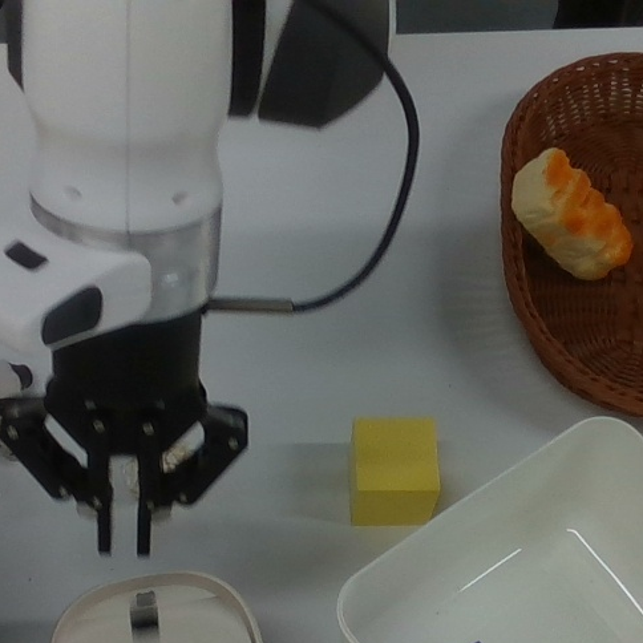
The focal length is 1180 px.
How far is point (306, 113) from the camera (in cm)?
58.9
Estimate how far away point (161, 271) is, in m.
0.53
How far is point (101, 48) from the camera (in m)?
0.46
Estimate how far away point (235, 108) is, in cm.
58.6
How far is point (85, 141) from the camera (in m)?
0.48
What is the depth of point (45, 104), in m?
0.48
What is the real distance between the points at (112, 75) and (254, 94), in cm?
12.0
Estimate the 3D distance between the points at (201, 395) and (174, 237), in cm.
12.7
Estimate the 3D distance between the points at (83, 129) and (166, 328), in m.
0.11
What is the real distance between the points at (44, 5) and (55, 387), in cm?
20.1
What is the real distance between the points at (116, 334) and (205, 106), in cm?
11.8
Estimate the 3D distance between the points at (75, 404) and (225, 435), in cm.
8.0
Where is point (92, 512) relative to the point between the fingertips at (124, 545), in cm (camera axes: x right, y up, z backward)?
-1.4, 2.0, 2.8
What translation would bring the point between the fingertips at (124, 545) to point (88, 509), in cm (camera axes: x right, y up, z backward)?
-1.6, 2.2, 2.9
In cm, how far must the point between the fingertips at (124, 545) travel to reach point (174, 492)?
5.8
